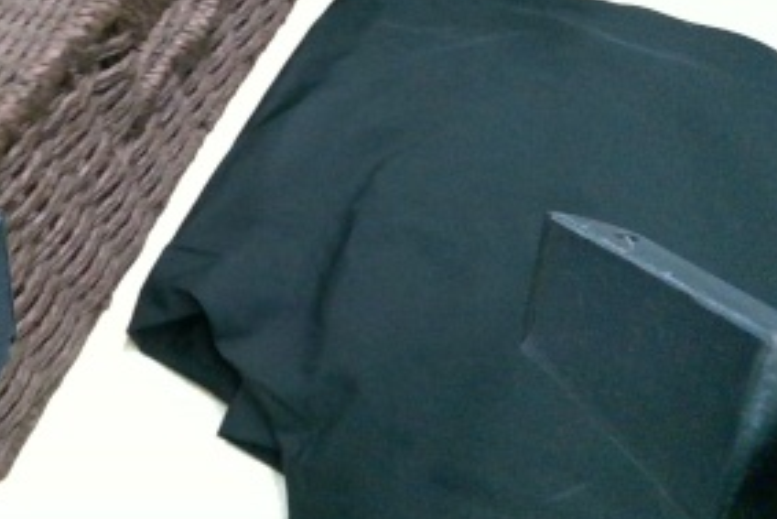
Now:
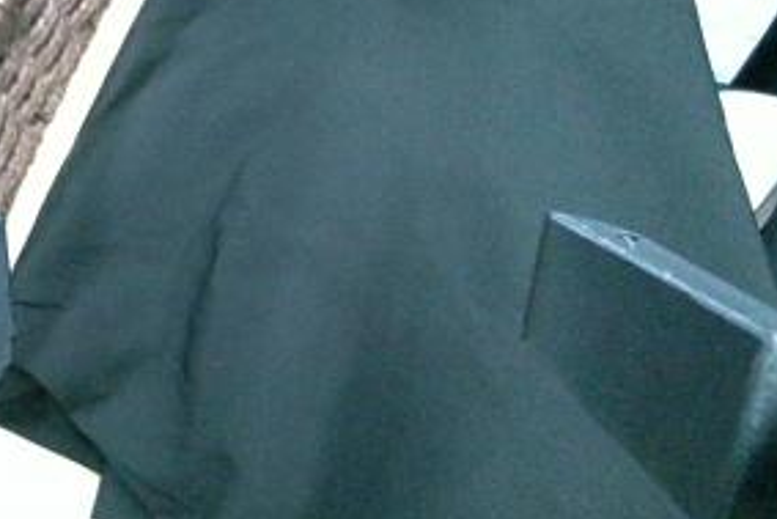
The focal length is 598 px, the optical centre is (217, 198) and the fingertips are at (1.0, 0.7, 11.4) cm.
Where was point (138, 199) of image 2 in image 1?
[289, 184]
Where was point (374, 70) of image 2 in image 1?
[493, 108]
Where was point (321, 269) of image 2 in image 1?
[438, 251]
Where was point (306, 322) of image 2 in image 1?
[421, 291]
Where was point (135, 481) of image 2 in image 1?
[267, 398]
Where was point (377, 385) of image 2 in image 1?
[475, 346]
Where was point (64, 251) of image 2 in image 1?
[226, 215]
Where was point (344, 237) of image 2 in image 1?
[458, 229]
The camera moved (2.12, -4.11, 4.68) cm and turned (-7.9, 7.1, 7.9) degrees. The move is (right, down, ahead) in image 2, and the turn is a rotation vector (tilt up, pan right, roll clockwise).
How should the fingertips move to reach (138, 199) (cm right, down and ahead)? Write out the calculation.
Match in image 1: (289, 184)
Lens distortion: small
With the camera's turn undone = (289, 184) rotated by (7.9, -7.1, -7.9) degrees = (207, 96)
Disparity in y = 96 - 199 = -103 px
Pixels from centre = 96 - 198 = -102 px
Depth = (focal length * move down - pixels from centre * move ahead) / disparity = (598 * (-4.11) - (-102) * 4.68) / (-103) = (-2457.78 - (-477.36)) / (-103) = -1980.42 / (-103) = 19.2 cm
Right of the camera = (x - centre x) * depth / focal length = (138 - 217) * 19.2 / 598 = -2.5 cm
Down from the camera = (y - centre y) * depth / focal length = (199 - 198) * 19.2 / 598 = 0.0 cm
From the fingertips = (right, down, depth) - fingertips = (-2.5, 0.0, 19.2) - (1.0, 0.7, 11.4) = (-3.5, -0.7, 7.8) cm
Between the fingers? no
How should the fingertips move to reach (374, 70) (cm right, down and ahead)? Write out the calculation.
Match in image 1: (493, 108)
Lens distortion: small
With the camera's turn undone = (493, 108) rotated by (7.9, -7.1, -7.9) degrees = (395, -4)
Disparity in y = -4 - 70 = -74 px
Pixels from centre = -4 - 198 = -202 px
Depth = (focal length * move down - pixels from centre * move ahead) / disparity = (598 * (-4.11) - (-202) * 4.68) / (-74) = (-2457.78 - (-945.36)) / (-74) = -1512.42 / (-74) = 20.4 cm
Right of the camera = (x - centre x) * depth / focal length = (374 - 217) * 20.4 / 598 = 5.4 cm
Down from the camera = (y - centre y) * depth / focal length = (70 - 198) * 20.4 / 598 = -4.4 cm
From the fingertips = (right, down, depth) - fingertips = (5.4, -4.4, 20.4) - (1.0, 0.7, 11.4) = (4.4, -5.1, 9.0) cm
Between the fingers? no
